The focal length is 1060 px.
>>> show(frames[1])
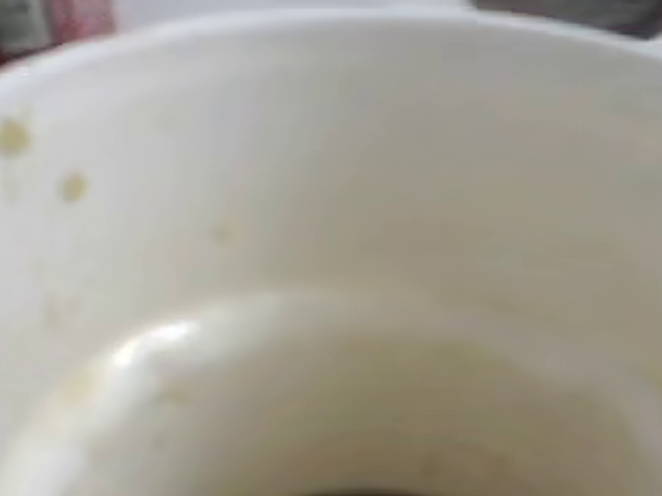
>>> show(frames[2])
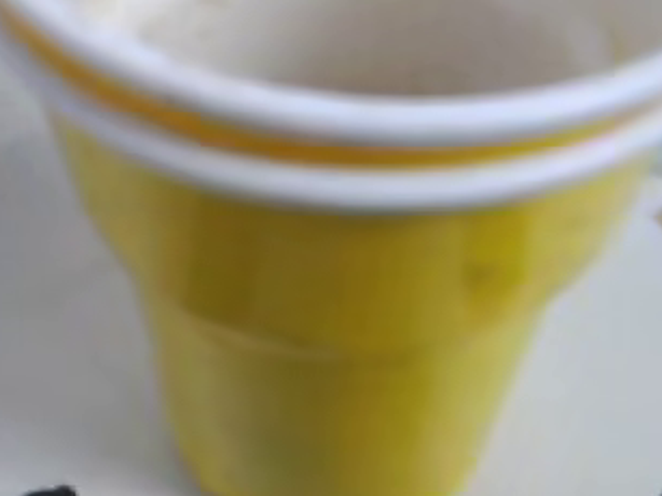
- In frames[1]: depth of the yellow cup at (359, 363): 10.1 centimetres
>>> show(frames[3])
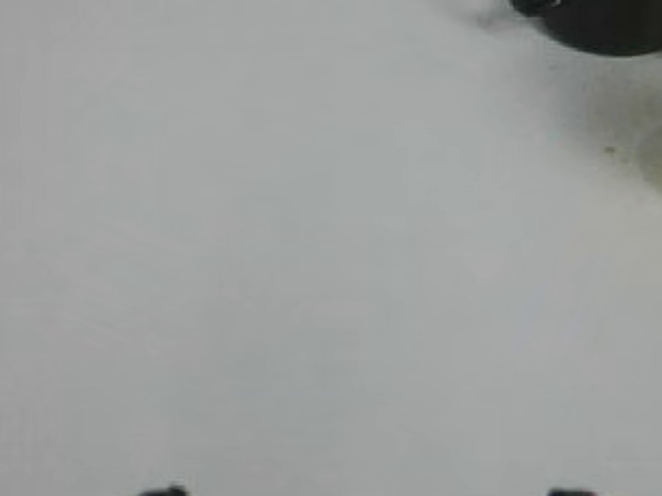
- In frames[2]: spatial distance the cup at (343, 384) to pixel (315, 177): 3.4 centimetres
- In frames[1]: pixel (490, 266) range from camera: 9.6 centimetres
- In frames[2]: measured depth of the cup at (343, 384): 10.5 centimetres
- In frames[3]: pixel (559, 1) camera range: 58.7 centimetres
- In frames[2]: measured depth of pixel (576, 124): 8.0 centimetres
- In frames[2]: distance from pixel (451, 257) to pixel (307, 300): 1.3 centimetres
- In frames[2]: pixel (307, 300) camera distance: 8.8 centimetres
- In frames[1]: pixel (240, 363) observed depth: 9.8 centimetres
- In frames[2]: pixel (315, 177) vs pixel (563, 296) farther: pixel (563, 296)
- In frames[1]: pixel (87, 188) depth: 8.4 centimetres
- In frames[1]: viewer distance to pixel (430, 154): 9.4 centimetres
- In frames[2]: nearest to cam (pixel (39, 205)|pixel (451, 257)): pixel (451, 257)
